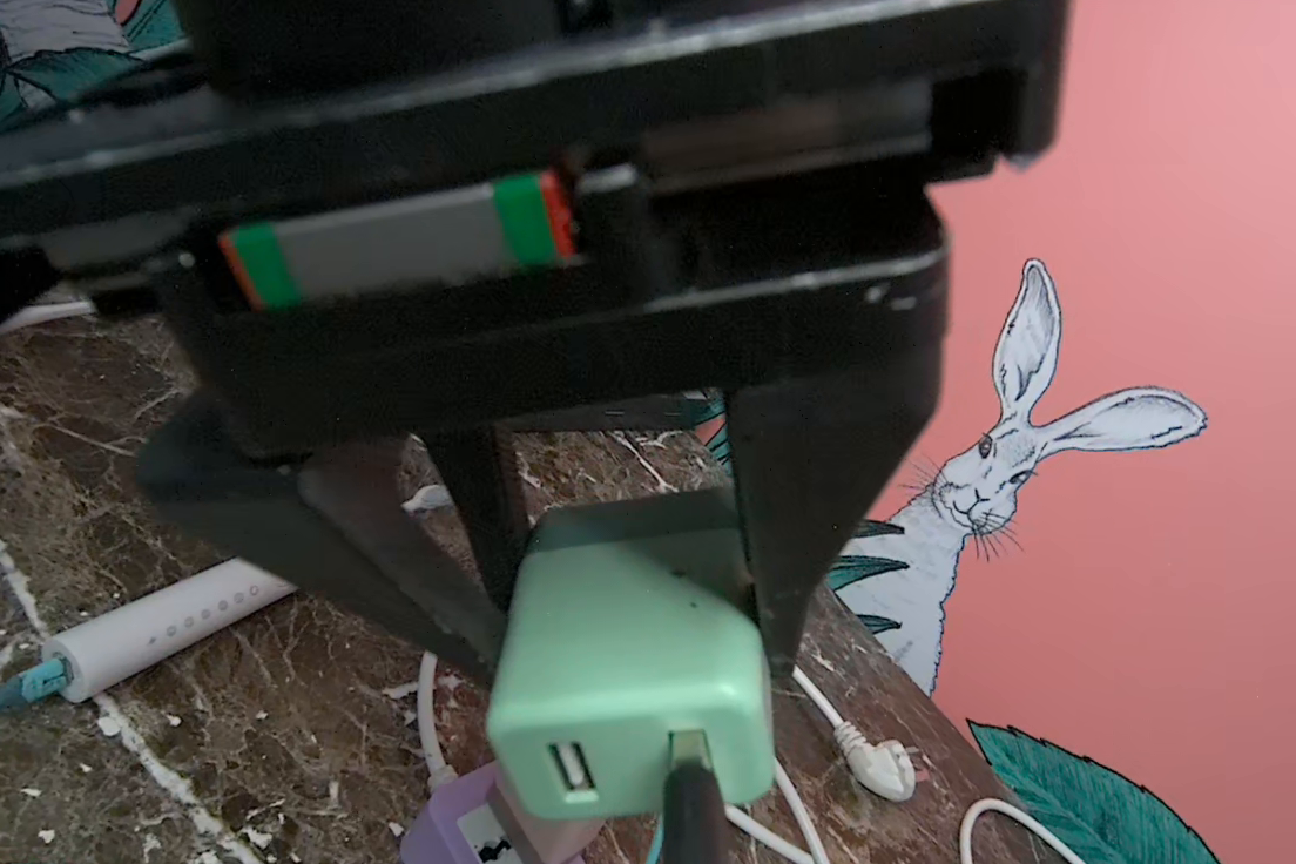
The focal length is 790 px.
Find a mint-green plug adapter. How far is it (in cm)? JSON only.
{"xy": [633, 662], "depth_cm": 10.8}
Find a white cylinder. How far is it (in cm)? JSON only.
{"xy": [163, 622], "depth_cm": 30.9}
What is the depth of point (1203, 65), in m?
0.512
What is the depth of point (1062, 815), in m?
0.602
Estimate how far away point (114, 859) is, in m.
0.265
